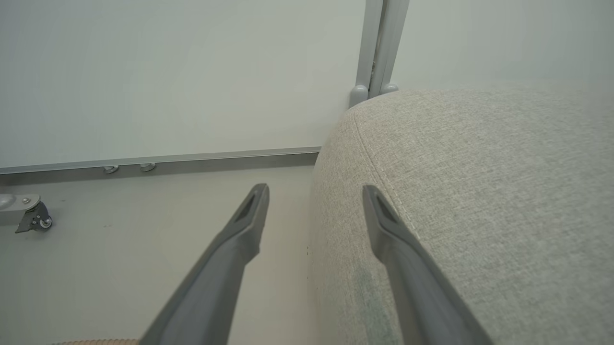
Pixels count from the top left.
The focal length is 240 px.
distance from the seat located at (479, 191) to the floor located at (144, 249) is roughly 54.5 centimetres
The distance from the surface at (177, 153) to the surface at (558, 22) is 86.9 centimetres.
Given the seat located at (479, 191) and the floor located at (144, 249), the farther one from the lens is the floor.
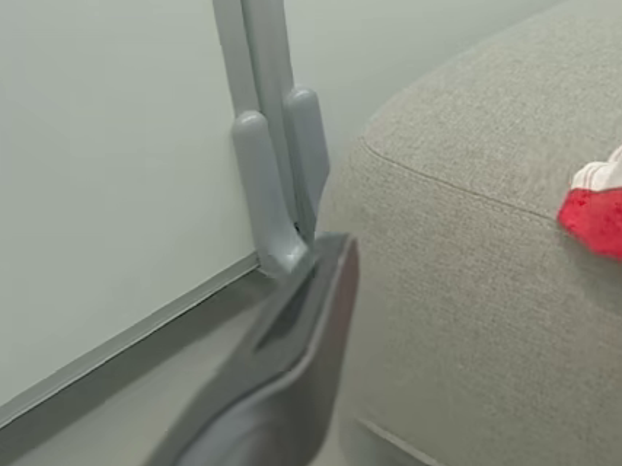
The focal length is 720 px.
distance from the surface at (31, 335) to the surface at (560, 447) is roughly 44.5 centimetres
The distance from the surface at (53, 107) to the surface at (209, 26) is 15.1 centimetres.
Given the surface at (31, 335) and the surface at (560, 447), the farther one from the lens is the surface at (31, 335).
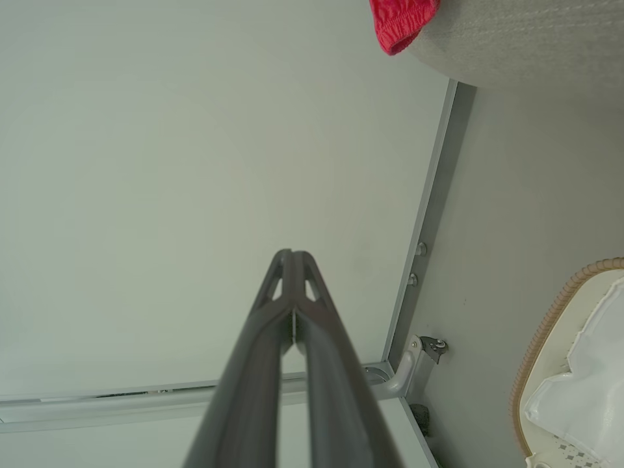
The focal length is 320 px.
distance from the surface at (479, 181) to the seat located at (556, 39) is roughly 51.2 centimetres
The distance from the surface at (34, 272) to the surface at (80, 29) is 48.9 centimetres.
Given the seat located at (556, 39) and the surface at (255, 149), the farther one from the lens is the surface at (255, 149).
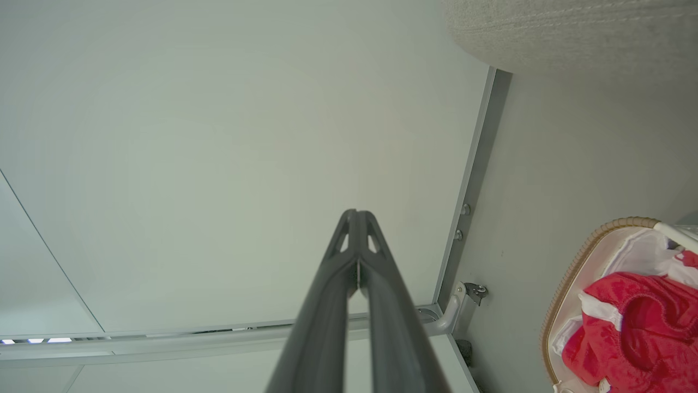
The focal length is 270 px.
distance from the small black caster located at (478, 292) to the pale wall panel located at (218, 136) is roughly 78.8 centimetres
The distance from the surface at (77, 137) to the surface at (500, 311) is 108.9 centimetres.
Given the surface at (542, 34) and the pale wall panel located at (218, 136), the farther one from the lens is the pale wall panel located at (218, 136).
